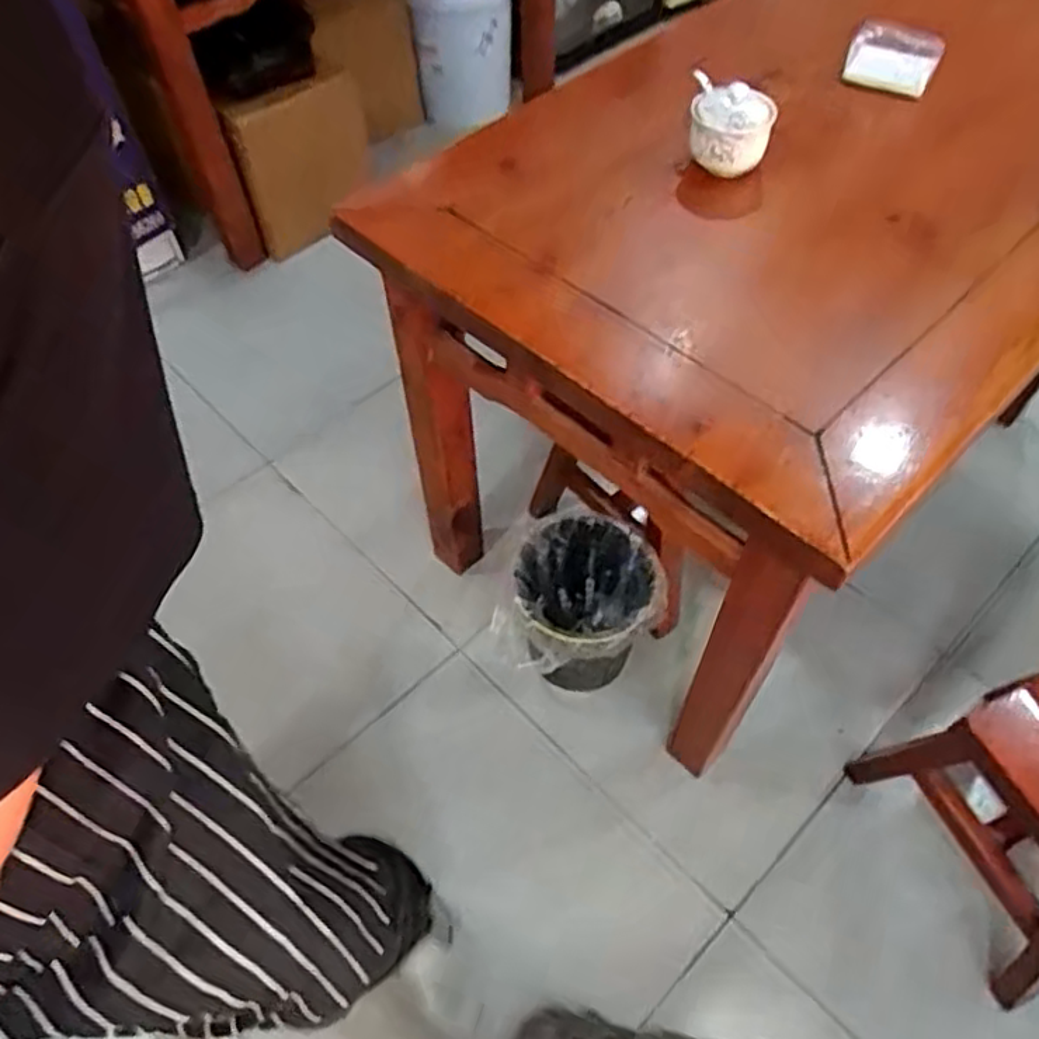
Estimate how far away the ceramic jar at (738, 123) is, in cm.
95.2
